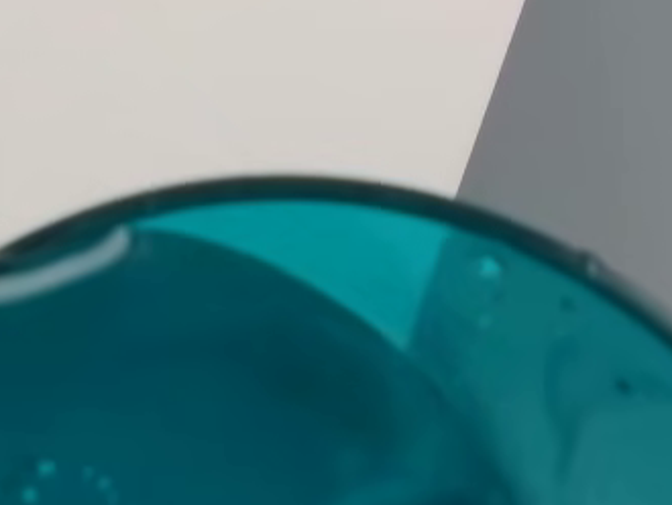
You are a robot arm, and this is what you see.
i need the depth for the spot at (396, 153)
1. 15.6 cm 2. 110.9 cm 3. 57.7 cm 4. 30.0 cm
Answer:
4
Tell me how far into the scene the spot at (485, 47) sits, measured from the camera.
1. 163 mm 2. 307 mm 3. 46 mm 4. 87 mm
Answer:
2
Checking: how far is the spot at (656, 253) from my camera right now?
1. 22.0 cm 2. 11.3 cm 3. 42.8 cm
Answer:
3
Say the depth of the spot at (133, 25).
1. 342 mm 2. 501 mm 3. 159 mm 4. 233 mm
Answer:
4
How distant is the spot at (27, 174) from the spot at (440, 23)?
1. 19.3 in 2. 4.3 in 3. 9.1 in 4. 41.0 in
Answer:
2
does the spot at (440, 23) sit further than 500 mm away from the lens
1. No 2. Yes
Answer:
1
